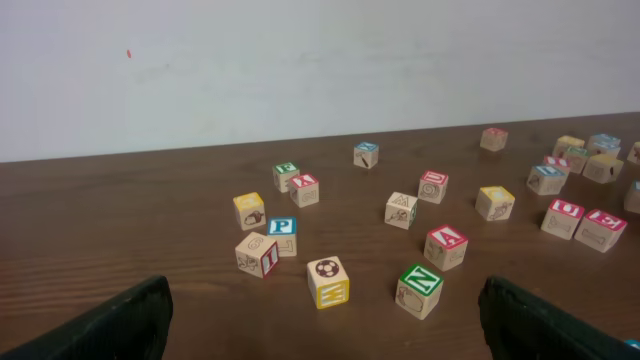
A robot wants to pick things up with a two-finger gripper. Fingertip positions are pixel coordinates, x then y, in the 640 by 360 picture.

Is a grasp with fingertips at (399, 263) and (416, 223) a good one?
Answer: No

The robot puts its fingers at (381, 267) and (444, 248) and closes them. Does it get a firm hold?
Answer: No

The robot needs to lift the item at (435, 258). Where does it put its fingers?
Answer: [[414, 257], [473, 252]]

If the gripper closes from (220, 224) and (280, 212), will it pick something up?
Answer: Yes

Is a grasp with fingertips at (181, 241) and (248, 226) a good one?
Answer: No

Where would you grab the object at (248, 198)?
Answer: [[224, 213], [278, 221]]

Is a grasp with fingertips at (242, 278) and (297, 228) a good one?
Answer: Yes

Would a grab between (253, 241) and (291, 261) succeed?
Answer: Yes

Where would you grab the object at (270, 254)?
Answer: [[227, 254], [312, 255]]

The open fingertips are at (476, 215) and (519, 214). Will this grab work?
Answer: Yes

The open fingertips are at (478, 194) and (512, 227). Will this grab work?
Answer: Yes

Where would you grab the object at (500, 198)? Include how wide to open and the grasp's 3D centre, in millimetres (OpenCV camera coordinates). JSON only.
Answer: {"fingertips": [[466, 206], [519, 216]], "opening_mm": 61, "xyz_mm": [210, 37, 398]}

